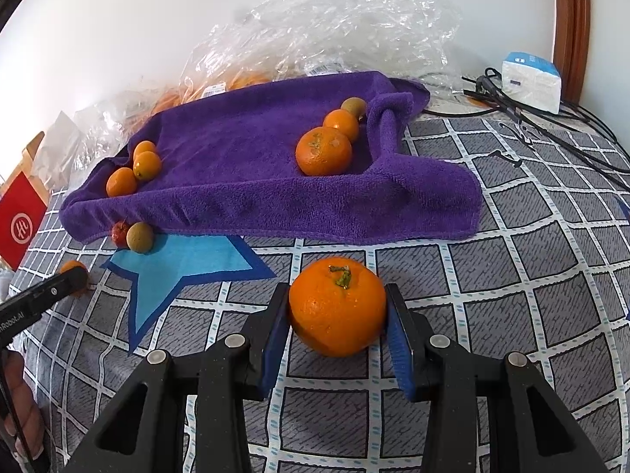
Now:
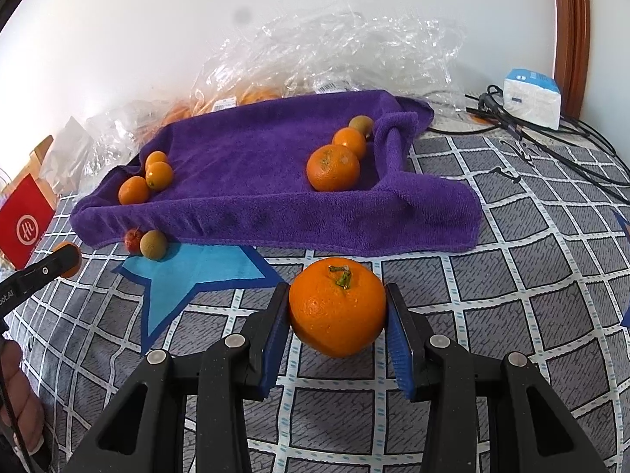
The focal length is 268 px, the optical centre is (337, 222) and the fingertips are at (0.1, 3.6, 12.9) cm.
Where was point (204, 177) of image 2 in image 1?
[192, 166]
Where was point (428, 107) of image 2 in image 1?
[423, 88]
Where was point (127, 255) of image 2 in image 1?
[115, 249]
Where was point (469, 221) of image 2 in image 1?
[469, 206]
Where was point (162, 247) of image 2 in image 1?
[148, 240]
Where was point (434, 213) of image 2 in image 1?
[432, 197]
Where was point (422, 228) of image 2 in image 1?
[419, 214]
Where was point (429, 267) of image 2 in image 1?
[426, 256]
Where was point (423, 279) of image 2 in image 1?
[420, 269]
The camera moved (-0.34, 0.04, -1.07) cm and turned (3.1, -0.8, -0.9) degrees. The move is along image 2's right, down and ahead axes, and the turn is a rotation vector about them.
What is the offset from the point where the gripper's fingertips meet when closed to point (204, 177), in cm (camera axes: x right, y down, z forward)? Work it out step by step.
Same point in image 1: (192, 166)
Lens distortion: too large to triangulate
Depth: about 25.6 cm
Right of the camera: about -14.1 cm
Down from the camera: about -4.7 cm
Offset = (right, down, depth) - fingertips = (-14.1, -4.7, 25.6) - (0.1, 3.6, 12.9) = (-14.2, -8.3, 12.7) cm
Is that point where the fingertips would close? no
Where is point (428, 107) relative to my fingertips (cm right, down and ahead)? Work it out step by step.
Same point in image 1: (423, 88)
Lens distortion: too large to triangulate
Depth: about 28.5 cm
Right of the camera: about 10.8 cm
Down from the camera: about -13.7 cm
Offset = (right, down, depth) - fingertips = (10.8, -13.7, 28.5) - (0.1, 3.6, 12.9) = (10.7, -17.3, 15.6) cm
Is that point where the fingertips would close? no
